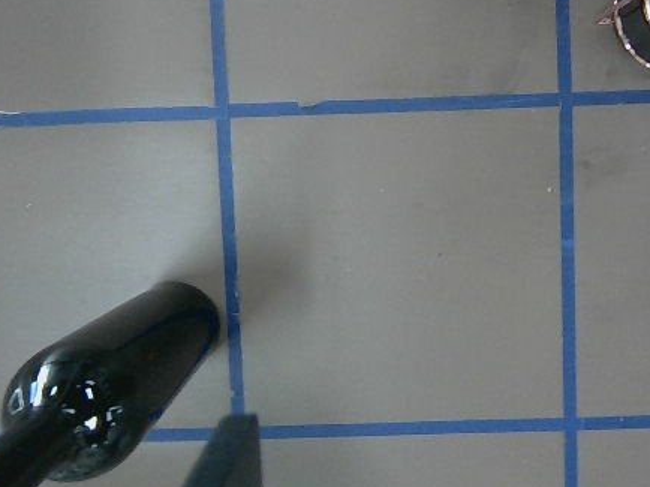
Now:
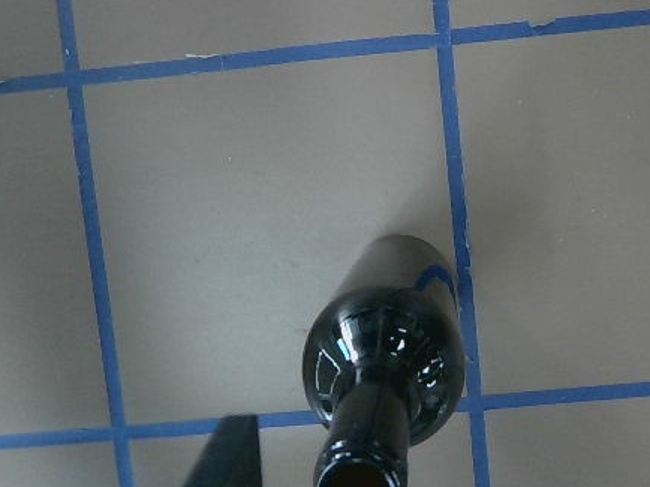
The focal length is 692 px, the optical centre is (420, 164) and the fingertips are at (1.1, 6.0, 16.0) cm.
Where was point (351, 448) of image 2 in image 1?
out of view
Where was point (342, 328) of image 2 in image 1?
[40, 372]
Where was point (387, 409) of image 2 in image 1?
[25, 452]
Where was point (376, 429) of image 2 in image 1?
out of view
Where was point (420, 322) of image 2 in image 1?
[108, 377]
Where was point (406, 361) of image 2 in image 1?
[74, 410]
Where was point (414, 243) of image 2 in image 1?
[183, 290]
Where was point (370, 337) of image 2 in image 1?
[60, 384]
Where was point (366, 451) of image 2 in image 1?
out of view
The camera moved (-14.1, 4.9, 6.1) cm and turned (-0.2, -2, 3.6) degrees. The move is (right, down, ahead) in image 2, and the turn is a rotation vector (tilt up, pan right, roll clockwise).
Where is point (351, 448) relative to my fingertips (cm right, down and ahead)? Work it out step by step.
Same point in image 1: out of view, so can't triangulate
Depth ≈ 20.9 cm
Right of the camera = (x - centre x) × depth / focal length = (351 - 420) × 20.9 / 692 = -2.1 cm
Down from the camera = (y - centre y) × depth / focal length = (448 - 164) × 20.9 / 692 = 8.6 cm
Offset = (right, down, depth) - fingertips = (-2.1, 8.6, 20.9) - (1.1, 6.0, 16.0) = (-3.2, 2.6, 4.9) cm
Between the fingers? no
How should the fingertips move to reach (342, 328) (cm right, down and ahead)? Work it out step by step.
Same point in image 1: (40, 372)
Lens distortion: small
Without the rotation = (40, 372) rotated by (0.2, 2, -3.6) degrees = (85, 388)
Shift in x = 85 - 342 = -257 px
Pixels from centre = 85 - 420 = -335 px
Depth = (focal length × move right - pixels from centre × move ahead) / shift = (692 × (-14.1) - (-335) × 6.1) / (-257) = (-9757.2 - (-2043.5)) / (-257) = -7713.7 / (-257) = 30.0 cm
Right of the camera = (x - centre x) × depth / focal length = (342 - 420) × 30.0 / 692 = -3.4 cm
Down from the camera = (y - centre y) × depth / focal length = (328 - 164) × 30.0 / 692 = 7.1 cm
Offset = (right, down, depth) - fingertips = (-3.4, 7.1, 30.0) - (1.1, 6.0, 16.0) = (-4.5, 1.1, 14.0) cm
Between the fingers? no
